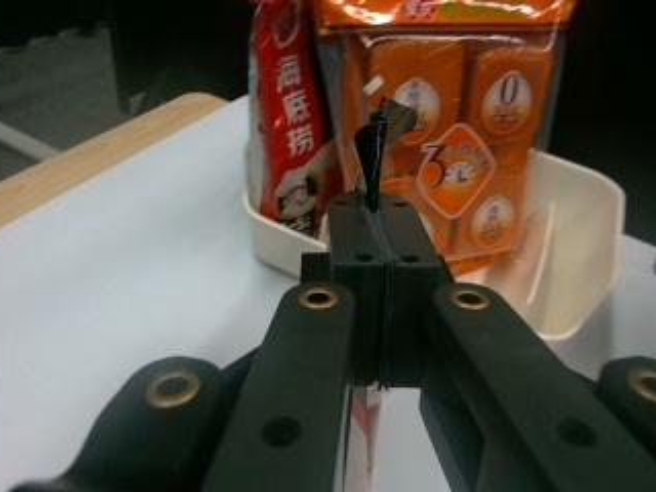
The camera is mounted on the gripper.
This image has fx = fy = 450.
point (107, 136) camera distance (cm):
46
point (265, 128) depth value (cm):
26
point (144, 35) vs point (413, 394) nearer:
point (413, 394)
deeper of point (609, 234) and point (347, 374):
point (609, 234)
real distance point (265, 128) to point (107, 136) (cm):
28
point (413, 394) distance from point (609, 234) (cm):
16
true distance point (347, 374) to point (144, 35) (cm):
149
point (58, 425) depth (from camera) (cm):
23
